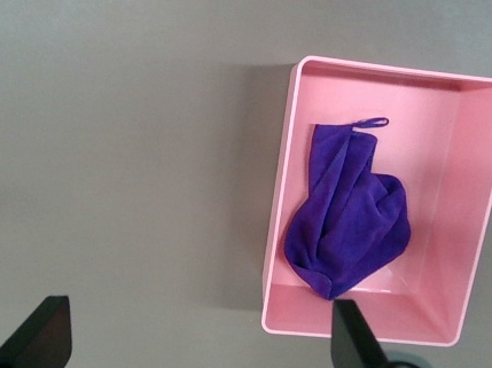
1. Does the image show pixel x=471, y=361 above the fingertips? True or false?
False.
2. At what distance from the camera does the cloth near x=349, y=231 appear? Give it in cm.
57.5 centimetres.
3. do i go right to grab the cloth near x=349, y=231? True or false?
True.
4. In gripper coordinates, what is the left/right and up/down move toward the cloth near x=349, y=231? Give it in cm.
16.2 centimetres to the right; 9.6 centimetres down.
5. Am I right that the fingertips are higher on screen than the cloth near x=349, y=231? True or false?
False.
